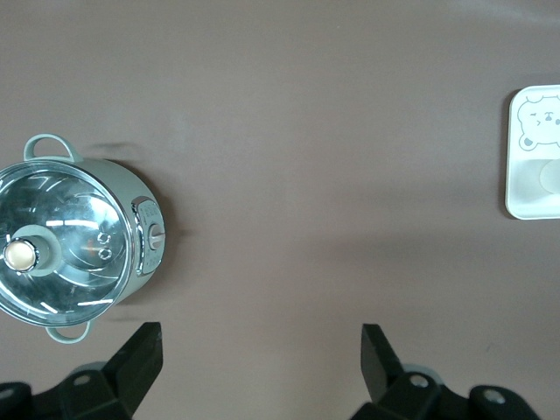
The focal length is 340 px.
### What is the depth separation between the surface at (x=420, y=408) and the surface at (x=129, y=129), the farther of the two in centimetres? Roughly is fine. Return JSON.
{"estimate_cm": 49}

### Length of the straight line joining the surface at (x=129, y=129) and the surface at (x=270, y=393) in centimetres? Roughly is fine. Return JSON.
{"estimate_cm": 55}

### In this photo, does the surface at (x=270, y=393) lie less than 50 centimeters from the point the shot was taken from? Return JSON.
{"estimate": false}

